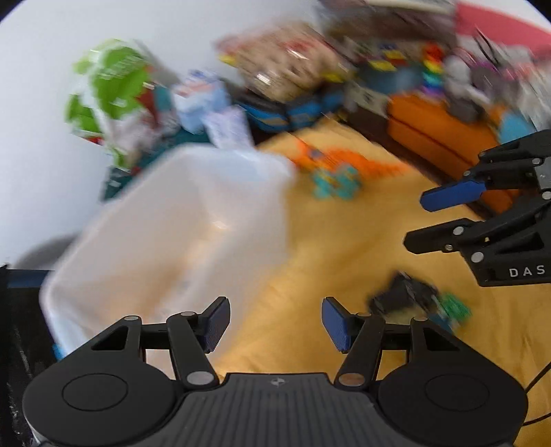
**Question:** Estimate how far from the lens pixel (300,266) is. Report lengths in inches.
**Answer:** 12.9 in

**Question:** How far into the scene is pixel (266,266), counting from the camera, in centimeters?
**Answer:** 28.0 cm

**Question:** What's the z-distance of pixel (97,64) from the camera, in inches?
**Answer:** 12.9 in

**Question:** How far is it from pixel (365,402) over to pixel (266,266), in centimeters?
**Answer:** 23.5 cm

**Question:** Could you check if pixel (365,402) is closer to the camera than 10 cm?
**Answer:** yes

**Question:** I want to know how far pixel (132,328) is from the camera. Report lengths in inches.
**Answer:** 3.3 in

